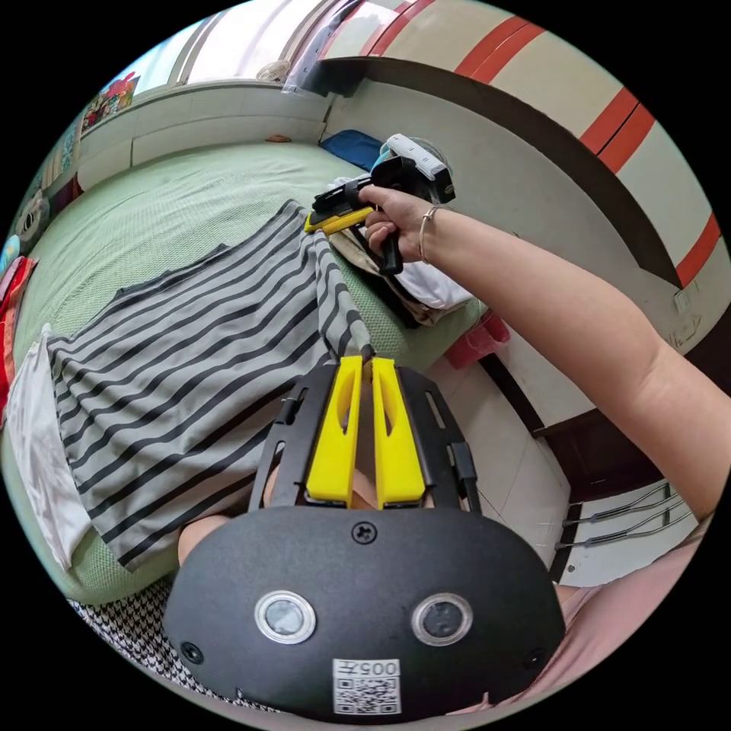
Say which is more distant from the camera: the spot at [209, 259] or the spot at [262, 234].
[A] the spot at [262, 234]
[B] the spot at [209, 259]
Answer:
A
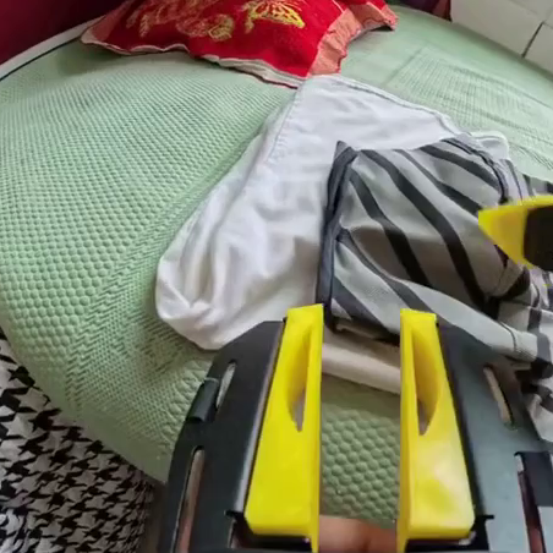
Say which is more distant from the camera: the spot at [141, 273] or the spot at [488, 100].
[A] the spot at [488, 100]
[B] the spot at [141, 273]
Answer:
A
